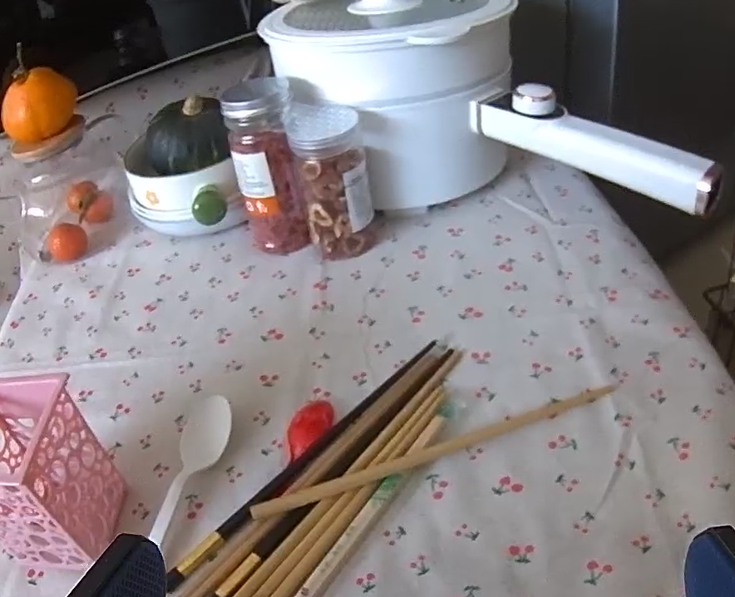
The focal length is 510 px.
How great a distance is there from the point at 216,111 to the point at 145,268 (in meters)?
0.168

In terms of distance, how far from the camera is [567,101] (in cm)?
71.6

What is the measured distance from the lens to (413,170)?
530 mm

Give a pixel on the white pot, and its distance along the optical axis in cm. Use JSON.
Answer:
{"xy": [403, 79], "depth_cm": 47.3}

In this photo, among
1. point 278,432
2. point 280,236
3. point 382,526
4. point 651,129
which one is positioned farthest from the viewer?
point 651,129

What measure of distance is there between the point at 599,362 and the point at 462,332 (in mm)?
102

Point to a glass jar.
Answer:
[62,204]

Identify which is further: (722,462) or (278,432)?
(278,432)

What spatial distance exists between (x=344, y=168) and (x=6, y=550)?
1.254 feet

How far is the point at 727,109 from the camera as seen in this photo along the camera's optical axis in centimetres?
83.2

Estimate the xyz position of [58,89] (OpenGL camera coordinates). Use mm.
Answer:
(-305, 207, -524)

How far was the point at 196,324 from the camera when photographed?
491mm

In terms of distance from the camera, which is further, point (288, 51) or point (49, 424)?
point (288, 51)

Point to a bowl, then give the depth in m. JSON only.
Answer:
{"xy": [179, 195], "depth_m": 0.546}

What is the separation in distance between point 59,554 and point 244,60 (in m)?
0.664

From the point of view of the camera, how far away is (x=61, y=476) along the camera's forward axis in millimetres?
303

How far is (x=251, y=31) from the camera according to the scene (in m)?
0.729

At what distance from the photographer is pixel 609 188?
30.40 inches

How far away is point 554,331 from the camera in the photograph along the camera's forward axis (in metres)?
0.434

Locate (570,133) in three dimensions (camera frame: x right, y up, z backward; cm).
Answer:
(15.6, 13.1, -45.0)

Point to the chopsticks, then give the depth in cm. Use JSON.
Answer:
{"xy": [338, 484], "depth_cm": 34.2}
